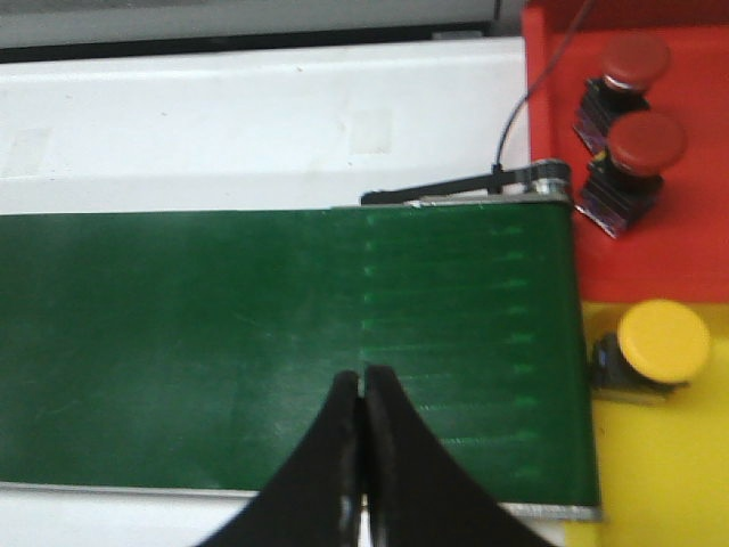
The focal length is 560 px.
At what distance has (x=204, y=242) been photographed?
308 mm

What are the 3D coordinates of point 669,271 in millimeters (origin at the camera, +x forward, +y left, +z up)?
(336, -183, -7)

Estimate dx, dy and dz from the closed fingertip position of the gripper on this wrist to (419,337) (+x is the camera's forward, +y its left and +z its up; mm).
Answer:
(153, -25, -5)

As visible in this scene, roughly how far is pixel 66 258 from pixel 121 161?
0.142 meters

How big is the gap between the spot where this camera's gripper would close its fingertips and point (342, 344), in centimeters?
15.7

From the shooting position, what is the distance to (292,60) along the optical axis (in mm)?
459

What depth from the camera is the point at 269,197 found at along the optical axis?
40.1cm

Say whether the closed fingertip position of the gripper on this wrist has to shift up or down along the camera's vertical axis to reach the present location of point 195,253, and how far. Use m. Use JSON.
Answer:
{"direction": "up", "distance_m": 0.036}

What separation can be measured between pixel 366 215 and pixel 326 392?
9.5 centimetres

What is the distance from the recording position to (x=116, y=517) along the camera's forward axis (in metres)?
0.322

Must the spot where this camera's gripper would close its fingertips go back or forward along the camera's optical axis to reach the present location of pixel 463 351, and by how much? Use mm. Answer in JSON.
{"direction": "forward", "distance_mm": 147}

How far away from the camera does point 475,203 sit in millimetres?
295

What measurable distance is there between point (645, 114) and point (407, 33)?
21.5 centimetres

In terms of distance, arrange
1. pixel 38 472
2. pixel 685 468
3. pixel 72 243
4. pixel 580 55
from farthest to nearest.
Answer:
pixel 580 55 → pixel 72 243 → pixel 685 468 → pixel 38 472

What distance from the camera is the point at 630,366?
27.1 centimetres

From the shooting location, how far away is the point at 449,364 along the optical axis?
0.859 feet

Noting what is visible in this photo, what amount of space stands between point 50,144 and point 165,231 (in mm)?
213

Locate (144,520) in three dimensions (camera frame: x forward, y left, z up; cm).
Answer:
(31.9, 12.2, -14.7)

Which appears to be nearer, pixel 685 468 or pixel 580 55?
pixel 685 468

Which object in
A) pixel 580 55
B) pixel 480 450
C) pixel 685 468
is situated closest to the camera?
pixel 480 450

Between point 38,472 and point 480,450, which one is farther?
point 38,472

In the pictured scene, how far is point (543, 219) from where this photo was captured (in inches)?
11.30

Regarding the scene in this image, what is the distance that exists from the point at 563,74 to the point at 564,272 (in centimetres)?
20.3

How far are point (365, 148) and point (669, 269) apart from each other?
0.213 m

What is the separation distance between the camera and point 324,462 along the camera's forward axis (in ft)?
0.258

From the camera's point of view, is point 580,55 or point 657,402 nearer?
point 657,402

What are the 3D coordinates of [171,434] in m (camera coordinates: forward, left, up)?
(0.266, 0.089, -0.082)
